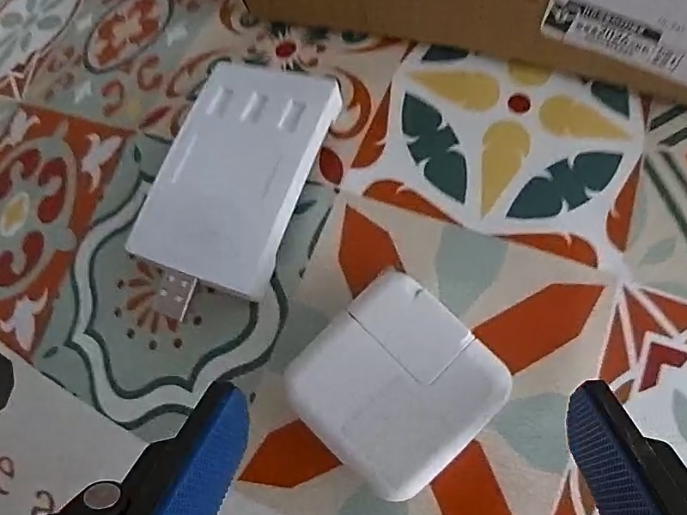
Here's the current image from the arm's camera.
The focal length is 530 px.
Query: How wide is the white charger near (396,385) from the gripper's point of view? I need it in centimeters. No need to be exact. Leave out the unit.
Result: 4
